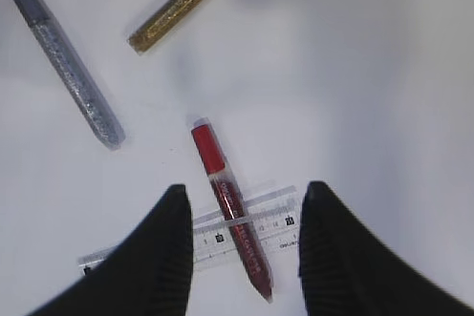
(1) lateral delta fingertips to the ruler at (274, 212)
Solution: 2.4 cm to the right
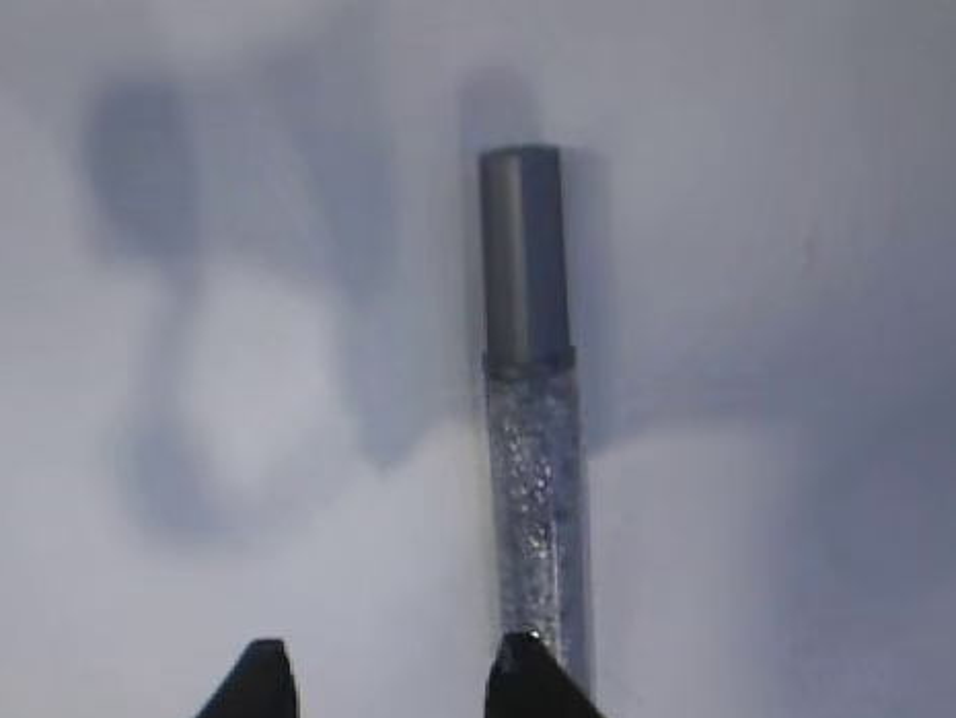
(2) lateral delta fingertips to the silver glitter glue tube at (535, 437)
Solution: 2.4 cm to the right
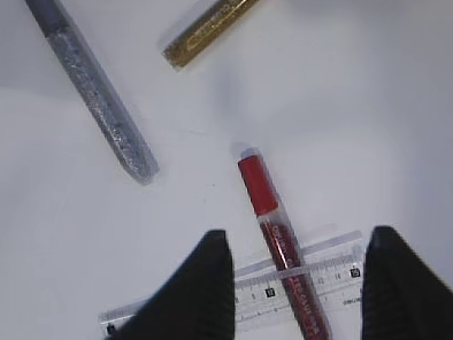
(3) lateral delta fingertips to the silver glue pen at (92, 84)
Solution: 11.0 cm to the left
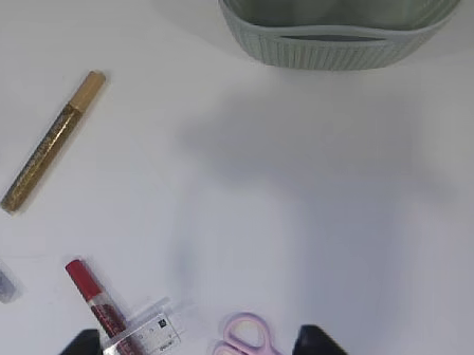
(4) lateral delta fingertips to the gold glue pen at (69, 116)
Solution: 9.3 cm to the left
